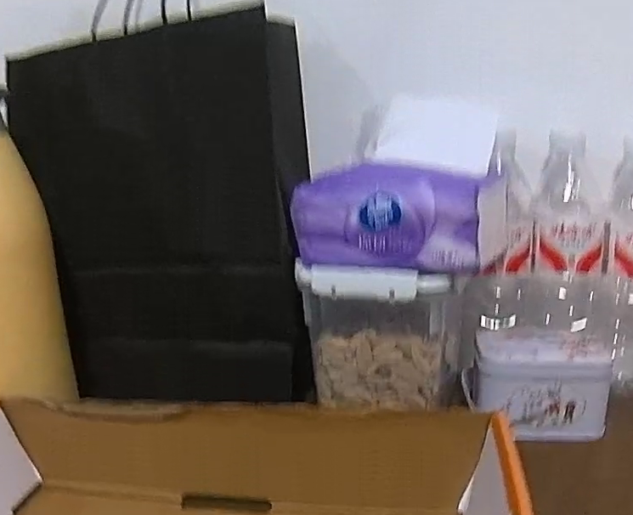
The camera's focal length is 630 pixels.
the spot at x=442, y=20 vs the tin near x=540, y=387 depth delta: 92 millimetres
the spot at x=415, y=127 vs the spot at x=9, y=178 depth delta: 70 millimetres
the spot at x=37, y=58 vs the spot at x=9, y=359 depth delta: 90 millimetres
